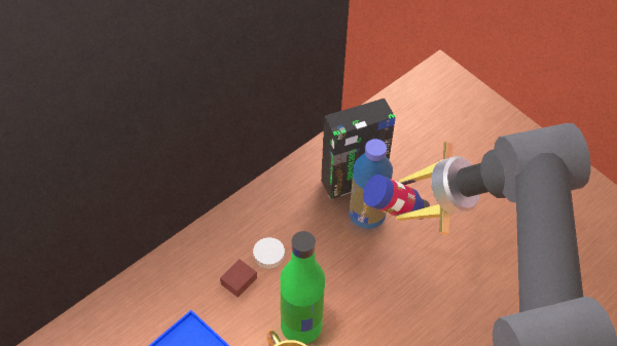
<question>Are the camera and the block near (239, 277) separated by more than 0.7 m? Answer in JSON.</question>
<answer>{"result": true}</answer>
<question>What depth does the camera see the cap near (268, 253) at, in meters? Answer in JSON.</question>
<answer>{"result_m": 1.40}</answer>
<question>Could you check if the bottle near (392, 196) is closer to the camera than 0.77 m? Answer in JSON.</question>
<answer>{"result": false}</answer>
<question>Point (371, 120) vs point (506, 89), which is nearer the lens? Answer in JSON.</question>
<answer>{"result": "point (371, 120)"}</answer>
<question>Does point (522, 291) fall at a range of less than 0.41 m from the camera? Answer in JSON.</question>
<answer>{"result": false}</answer>
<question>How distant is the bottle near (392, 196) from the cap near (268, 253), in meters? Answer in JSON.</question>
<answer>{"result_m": 0.22}</answer>
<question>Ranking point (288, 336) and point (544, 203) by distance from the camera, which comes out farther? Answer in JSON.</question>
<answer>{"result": "point (288, 336)"}</answer>
